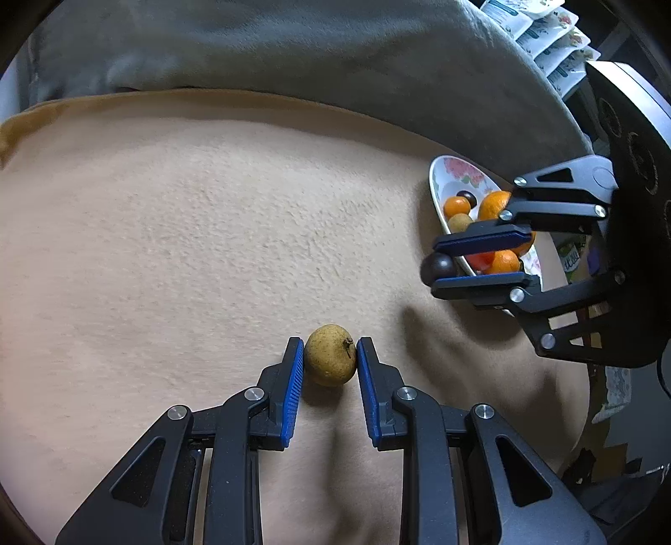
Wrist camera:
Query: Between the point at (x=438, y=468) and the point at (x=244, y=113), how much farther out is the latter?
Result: Roughly 138 millimeters.
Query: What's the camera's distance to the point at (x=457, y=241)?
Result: Roughly 133 millimeters.
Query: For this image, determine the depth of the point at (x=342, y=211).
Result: Roughly 179 millimeters.
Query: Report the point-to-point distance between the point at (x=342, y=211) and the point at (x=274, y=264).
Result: Roughly 65 millimeters.
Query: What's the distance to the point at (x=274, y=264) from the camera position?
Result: Roughly 147 millimeters.
